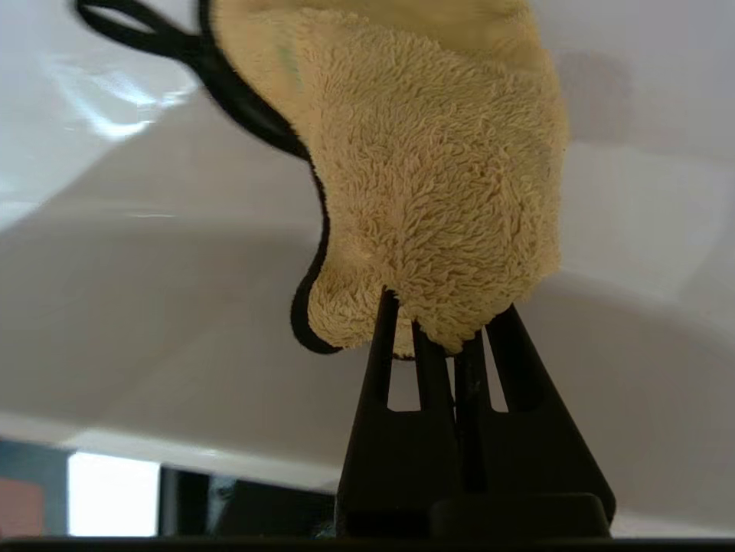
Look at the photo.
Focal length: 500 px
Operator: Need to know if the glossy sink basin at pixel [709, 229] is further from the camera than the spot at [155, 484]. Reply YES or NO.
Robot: NO
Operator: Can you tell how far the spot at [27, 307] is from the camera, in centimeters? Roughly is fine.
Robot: That's 25 cm.
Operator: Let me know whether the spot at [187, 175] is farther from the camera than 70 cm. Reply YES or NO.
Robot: NO
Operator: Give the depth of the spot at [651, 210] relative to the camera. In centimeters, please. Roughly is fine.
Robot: I'd estimate 24 cm.
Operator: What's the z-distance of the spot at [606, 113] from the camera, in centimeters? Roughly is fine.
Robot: The camera is 23 cm from the spot at [606, 113].
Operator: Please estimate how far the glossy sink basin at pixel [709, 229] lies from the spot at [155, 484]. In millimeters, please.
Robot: approx 345 mm
